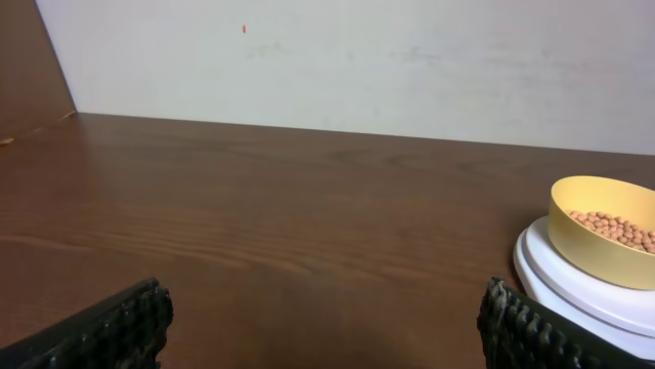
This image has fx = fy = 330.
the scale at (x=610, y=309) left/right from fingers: 215 millimeters to the right
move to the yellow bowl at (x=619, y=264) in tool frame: 223 millimeters to the right, 94 millimeters down and 130 millimeters forward
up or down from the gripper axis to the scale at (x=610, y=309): down
